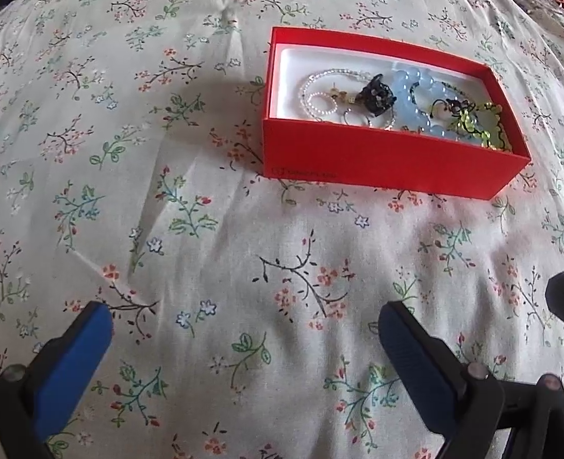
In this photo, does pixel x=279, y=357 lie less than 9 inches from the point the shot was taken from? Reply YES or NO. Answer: YES
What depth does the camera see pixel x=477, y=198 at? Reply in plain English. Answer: That's 8 inches.
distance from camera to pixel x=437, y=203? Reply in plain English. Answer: Maybe 8 inches.
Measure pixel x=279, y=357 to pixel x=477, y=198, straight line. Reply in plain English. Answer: ~7 inches
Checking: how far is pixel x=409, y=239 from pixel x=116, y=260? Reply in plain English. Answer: It comes to 7 inches.
